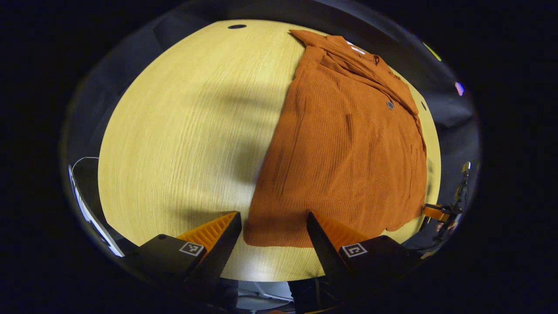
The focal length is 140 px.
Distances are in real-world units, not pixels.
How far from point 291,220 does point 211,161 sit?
106 mm

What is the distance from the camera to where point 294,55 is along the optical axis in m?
0.164

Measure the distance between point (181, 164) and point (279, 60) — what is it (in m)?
0.208

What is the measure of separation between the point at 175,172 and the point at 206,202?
1.98 inches

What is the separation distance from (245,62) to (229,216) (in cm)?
22.1

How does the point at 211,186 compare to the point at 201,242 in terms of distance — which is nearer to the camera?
the point at 201,242

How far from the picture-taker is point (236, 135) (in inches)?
5.35

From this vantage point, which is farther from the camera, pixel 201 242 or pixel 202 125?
pixel 202 125

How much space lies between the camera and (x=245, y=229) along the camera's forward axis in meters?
0.127

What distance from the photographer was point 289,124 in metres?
0.144

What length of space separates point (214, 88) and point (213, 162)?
10.3 cm

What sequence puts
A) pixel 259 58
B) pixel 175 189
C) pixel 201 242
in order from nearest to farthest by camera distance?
pixel 201 242 → pixel 175 189 → pixel 259 58

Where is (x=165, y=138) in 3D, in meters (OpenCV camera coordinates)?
(-0.129, -0.029, 0.122)

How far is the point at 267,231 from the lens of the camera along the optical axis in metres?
0.129

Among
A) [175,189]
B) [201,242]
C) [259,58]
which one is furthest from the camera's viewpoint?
[259,58]

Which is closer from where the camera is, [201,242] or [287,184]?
[201,242]

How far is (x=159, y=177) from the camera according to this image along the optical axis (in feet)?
0.384

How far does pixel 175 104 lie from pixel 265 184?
0.157 metres

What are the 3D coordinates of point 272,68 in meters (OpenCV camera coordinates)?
(-0.006, -0.144, 0.155)

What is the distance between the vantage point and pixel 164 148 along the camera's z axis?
0.397 ft

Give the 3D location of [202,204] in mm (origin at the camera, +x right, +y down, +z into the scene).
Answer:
(-77, 52, 124)

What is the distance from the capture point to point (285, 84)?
152 mm

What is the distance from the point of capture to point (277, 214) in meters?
0.131
